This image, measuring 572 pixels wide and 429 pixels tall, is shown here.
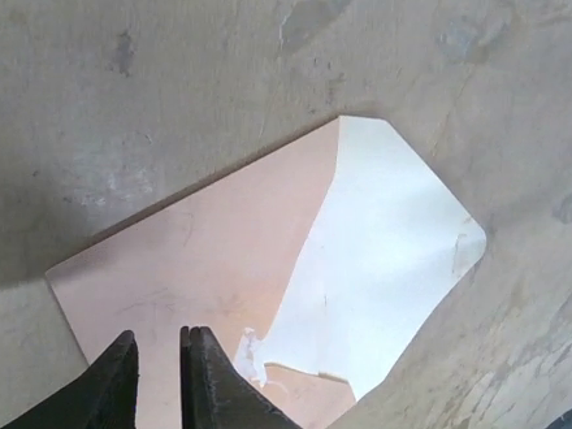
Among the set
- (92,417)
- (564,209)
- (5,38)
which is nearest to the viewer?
(92,417)

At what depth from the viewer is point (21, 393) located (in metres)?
0.16

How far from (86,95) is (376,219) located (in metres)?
0.14

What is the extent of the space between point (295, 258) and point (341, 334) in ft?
0.20

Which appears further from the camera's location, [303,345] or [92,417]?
[303,345]

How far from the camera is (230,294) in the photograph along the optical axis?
20.1 centimetres

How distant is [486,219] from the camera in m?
0.30

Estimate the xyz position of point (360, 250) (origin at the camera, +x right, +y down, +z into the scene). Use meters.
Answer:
(0.030, 0.015, 0.242)

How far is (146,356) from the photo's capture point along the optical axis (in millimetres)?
187

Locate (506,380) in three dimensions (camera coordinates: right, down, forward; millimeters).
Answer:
(154, 118, 418)

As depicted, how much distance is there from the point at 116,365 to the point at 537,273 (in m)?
0.33

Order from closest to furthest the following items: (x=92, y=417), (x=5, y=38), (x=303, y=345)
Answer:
(x=92, y=417) → (x=5, y=38) → (x=303, y=345)

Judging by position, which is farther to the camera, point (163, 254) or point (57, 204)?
point (163, 254)

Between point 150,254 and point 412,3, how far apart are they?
0.13 meters

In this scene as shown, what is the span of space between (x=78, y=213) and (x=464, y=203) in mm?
194

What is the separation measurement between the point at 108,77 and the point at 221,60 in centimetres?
3.6

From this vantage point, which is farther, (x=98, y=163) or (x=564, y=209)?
(x=564, y=209)

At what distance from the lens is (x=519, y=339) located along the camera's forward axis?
40.0cm

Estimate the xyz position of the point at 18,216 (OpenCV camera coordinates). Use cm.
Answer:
(-7.1, 0.0, 14.0)

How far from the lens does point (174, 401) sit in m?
0.20

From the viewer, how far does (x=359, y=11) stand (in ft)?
0.63

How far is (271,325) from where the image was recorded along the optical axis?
0.731ft

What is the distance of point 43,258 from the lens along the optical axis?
0.15 metres
